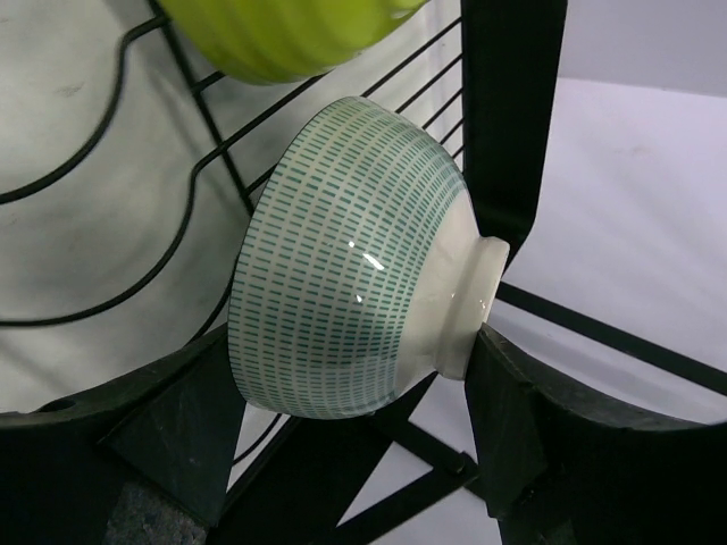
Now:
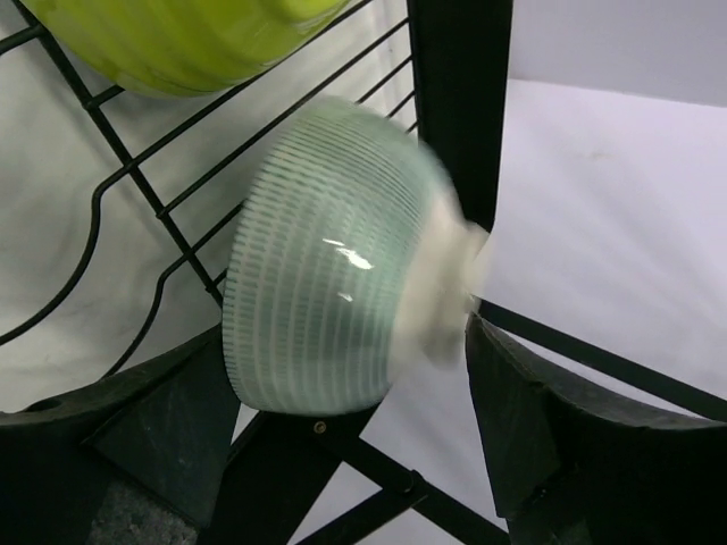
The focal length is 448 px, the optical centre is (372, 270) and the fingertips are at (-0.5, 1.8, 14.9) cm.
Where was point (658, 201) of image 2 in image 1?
[696, 195]
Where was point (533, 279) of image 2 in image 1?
[572, 274]
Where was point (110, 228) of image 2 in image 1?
[197, 208]
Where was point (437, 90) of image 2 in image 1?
[485, 87]
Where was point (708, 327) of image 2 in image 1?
out of view
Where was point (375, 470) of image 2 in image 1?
[425, 451]
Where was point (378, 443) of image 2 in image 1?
[427, 426]
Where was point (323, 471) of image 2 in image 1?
[374, 451]
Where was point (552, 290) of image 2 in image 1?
[591, 284]
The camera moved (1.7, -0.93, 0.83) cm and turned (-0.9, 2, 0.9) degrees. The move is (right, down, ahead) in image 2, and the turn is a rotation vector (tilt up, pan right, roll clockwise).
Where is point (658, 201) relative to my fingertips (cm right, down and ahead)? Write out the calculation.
Match in image 1: (696, 195)
Lens distortion: too large to triangulate
Depth ≈ 29.1 cm
Right of the camera ≈ 18.9 cm
Down from the camera ≈ -4.5 cm
From the fingertips = (right, down, depth) − fingertips = (18.9, -4.5, 29.1) − (-0.5, 1.8, 14.9) = (19.4, -6.3, 14.2) cm
Between the fingers? no
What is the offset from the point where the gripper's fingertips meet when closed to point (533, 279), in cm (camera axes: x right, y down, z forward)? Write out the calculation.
Match in image 1: (572, 274)
Lens distortion: small
Without the rotation = (572, 274) rotated by (0.9, -2, -0.9) degrees = (554, 264)
Disparity in x = 554 − 533 = 21 px
Pixels from centre = 554 − 372 = 182 px
Depth = (focal length × move right − pixels from centre × move ahead) ÷ disparity = (448 × 1.7 − 182 × 0.83) ÷ 21 = (761.6 − 151.06) ÷ 21 = 610.54 ÷ 21 = 29.1 cm
Right of the camera = (x − centre x) × depth ÷ focal length = (533 − 372) × 29.1 ÷ 448 = 10.5 cm
Down from the camera = (y − centre y) × depth ÷ focal length = (279 − 270) × 29.1 ÷ 448 = 0.6 cm
From the fingertips = (right, down, depth) − fingertips = (10.5, 0.6, 29.1) − (-0.5, 1.8, 14.9) = (11.0, -1.2, 14.2) cm
Between the fingers? no
